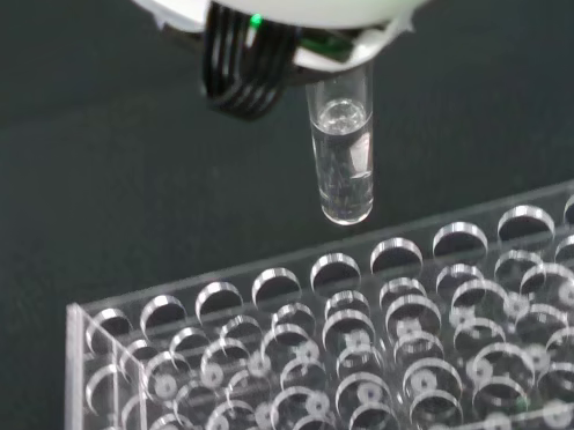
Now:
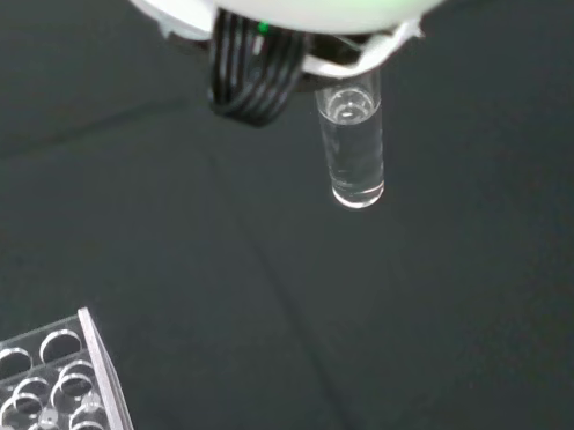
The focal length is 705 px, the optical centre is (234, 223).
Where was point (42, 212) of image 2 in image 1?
[520, 56]
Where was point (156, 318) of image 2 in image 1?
out of view
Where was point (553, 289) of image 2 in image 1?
out of view
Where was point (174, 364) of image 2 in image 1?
out of view
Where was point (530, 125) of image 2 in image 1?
out of view
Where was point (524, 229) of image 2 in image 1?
out of view
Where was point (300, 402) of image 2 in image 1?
out of view
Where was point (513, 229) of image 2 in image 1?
out of view
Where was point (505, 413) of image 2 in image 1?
out of view
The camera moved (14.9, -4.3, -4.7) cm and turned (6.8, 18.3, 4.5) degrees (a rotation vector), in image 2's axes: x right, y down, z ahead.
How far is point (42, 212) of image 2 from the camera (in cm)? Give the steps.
In image 1: (520, 56)
Lens distortion: small
Without the rotation = (520, 56) rotated by (-6.8, -18.3, -4.5) degrees = (268, 140)
Parallax in x = 268 - 42 = 226 px
Pixels from centre = 268 - 234 = 34 px
Depth = (focal length * move right - pixels from centre * move ahead) / parallax = (705 * 14.9 - 34 * (-4.7)) / 226 = (10504.5 - (-159.8)) / 226 = 10664.3 / 226 = 47.2 cm
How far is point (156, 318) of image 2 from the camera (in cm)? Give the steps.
In image 1: out of view, so can't triangulate
Estimated depth: about 42.8 cm
